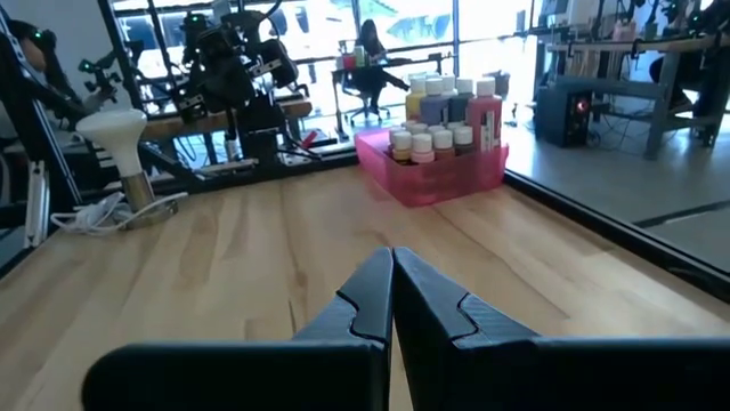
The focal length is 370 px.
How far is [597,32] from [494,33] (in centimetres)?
123.0

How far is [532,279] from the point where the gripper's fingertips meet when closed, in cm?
31.2

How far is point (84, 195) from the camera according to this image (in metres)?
0.689

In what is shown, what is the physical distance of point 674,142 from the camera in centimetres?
310.4

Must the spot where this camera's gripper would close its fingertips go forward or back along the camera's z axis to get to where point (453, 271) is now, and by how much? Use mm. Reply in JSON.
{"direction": "forward", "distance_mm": 288}

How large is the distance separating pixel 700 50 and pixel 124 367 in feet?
12.730

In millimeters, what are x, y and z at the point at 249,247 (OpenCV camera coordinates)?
(-150, 58, 495)

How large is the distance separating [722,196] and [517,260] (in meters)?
2.643

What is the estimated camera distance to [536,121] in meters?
3.654

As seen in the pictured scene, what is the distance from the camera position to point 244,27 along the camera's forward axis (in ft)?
1.886

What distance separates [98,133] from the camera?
21.12 inches

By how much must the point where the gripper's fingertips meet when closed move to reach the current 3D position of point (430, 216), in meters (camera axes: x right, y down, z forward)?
(0.085, 0.000, 0.414)

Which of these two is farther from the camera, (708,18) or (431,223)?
(708,18)

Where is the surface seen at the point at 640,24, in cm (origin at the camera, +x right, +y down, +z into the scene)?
(229.4, -147.0, 303.0)

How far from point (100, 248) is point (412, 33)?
438.0 cm

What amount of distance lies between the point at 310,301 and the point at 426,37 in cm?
453.1

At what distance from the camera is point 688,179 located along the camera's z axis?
2.429 meters

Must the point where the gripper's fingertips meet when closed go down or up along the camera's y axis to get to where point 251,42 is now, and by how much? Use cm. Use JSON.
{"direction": "up", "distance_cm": 26.9}

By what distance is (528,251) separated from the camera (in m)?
0.416

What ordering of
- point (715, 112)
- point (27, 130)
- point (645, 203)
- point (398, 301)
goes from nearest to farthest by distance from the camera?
point (398, 301), point (27, 130), point (645, 203), point (715, 112)

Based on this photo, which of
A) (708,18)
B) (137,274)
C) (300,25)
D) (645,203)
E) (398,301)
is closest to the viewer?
(398,301)

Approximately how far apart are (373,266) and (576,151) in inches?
143.52

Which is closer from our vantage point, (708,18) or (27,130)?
(27,130)

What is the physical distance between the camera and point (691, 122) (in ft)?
9.465

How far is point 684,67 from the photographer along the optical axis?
2.833 meters

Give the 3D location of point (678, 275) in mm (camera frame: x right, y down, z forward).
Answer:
(299, 69, 348)

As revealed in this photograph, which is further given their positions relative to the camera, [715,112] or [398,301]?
[715,112]
